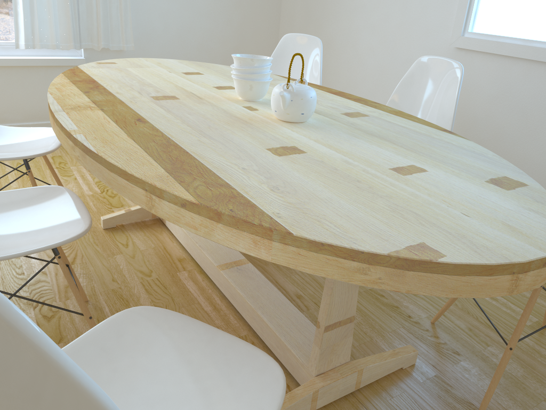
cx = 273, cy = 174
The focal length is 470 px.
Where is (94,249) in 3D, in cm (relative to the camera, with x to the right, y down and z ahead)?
(-78, 32, 206)

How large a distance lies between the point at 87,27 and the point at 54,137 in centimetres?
168

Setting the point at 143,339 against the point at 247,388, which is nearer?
the point at 247,388

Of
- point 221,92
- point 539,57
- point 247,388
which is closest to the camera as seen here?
point 247,388

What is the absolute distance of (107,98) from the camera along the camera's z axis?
1.59 metres

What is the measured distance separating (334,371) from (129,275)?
936 mm

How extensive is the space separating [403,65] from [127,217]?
2.01 m

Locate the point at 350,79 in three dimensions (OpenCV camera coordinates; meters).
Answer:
(0.59, -0.72, 3.58)

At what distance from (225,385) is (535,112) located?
7.46 feet

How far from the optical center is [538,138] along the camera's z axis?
8.03ft

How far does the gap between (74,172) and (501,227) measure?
8.35ft

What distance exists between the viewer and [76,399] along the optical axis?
397 millimetres

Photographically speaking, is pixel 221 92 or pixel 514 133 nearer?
pixel 221 92

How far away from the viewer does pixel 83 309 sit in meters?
1.33

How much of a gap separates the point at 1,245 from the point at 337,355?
3.14 feet

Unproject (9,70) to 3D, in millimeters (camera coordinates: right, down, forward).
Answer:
(-1814, -722, 3247)

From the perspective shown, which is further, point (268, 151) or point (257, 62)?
point (257, 62)

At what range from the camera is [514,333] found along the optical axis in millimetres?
1373

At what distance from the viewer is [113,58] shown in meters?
3.59

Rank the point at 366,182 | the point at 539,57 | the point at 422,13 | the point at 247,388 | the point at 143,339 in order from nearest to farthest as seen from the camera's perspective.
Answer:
the point at 247,388 → the point at 143,339 → the point at 366,182 → the point at 539,57 → the point at 422,13

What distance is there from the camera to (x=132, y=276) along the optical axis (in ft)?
6.21

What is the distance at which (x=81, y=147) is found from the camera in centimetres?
116

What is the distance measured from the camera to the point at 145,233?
87.5 inches
